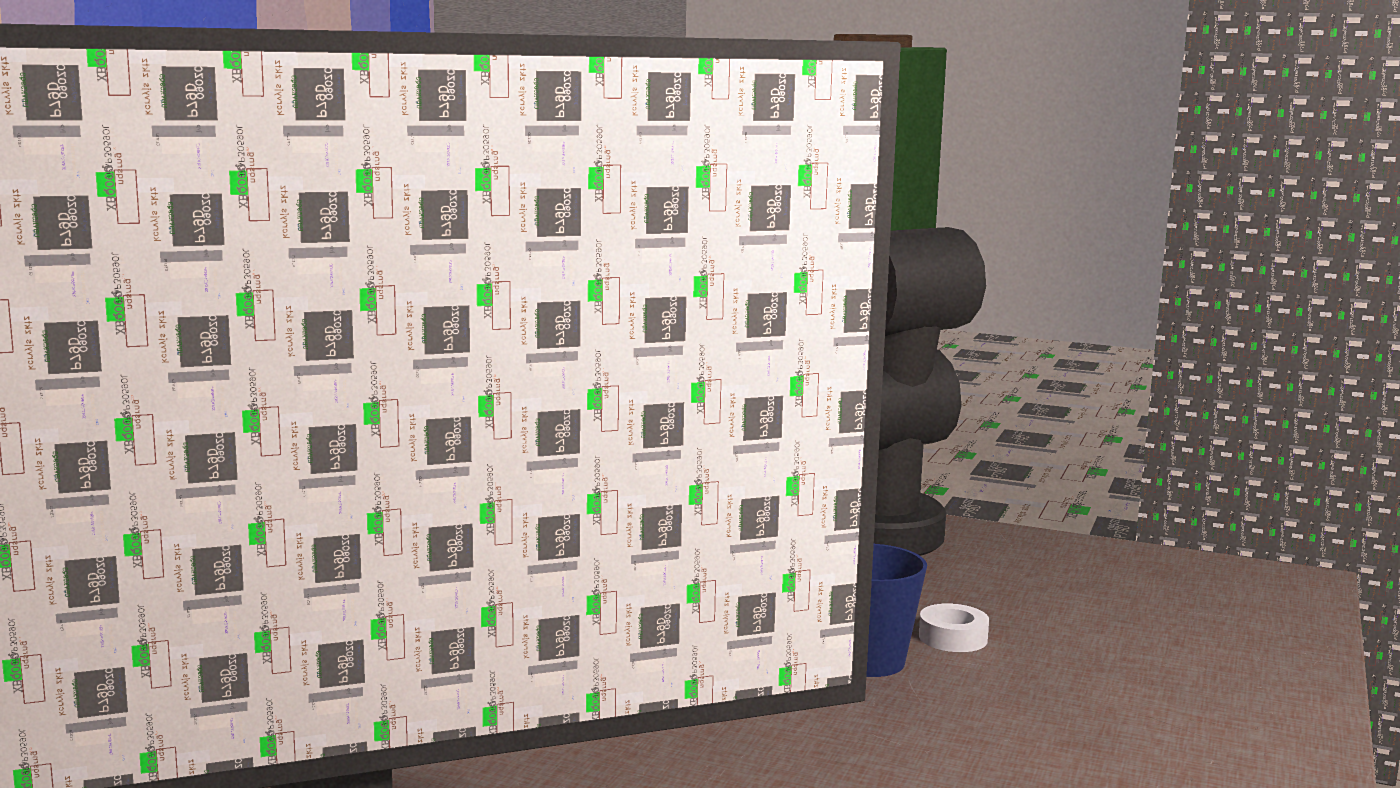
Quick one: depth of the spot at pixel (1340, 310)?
Looks like 7.2 ft.
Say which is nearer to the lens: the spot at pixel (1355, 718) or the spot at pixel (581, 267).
The spot at pixel (581, 267), it seems.
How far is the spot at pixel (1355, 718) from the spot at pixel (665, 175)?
approx 2.4 ft
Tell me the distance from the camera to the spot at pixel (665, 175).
About 2.2 ft.
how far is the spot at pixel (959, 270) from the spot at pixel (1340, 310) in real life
About 3.7 ft apart.
